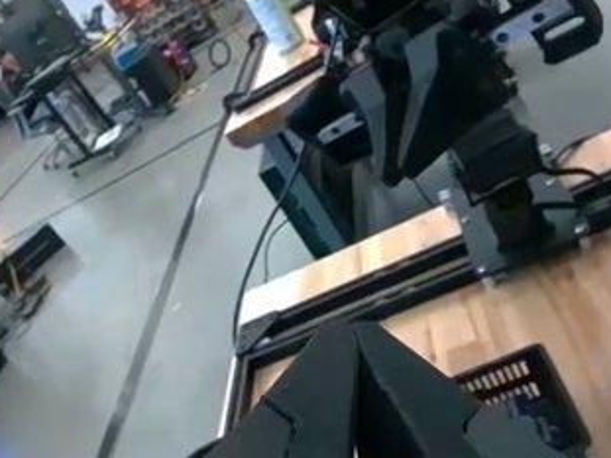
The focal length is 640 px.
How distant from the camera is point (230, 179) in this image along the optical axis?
14.097 ft

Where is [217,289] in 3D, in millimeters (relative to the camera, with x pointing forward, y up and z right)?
(3126, -302, -437)

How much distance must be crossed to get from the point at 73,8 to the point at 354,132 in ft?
20.665

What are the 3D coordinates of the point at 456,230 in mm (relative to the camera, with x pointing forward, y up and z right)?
(823, -3, 194)

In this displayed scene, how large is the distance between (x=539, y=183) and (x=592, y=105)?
218.3 centimetres

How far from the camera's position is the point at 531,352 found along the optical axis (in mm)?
542

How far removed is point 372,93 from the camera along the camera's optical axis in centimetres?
36.3

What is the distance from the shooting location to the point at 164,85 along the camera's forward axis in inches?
250.41

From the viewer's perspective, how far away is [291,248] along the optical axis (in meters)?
2.994

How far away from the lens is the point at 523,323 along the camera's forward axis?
0.646 m

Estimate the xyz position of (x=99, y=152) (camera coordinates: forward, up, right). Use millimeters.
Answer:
(6385, 766, -2076)

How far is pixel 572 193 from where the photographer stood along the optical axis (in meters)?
0.735

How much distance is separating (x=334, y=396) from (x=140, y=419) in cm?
266.4

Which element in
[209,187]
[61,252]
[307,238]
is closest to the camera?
[307,238]

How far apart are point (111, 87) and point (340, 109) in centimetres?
647.2

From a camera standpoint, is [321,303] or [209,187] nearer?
[321,303]

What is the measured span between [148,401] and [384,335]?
2.710 m

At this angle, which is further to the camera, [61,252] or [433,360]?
[61,252]

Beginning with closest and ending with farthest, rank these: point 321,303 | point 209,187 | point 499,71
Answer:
point 499,71, point 321,303, point 209,187

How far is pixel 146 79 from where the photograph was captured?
6.283 metres

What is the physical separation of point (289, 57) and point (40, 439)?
2043 mm

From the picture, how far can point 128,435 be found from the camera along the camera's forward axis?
2.498m

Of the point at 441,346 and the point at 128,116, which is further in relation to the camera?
the point at 128,116
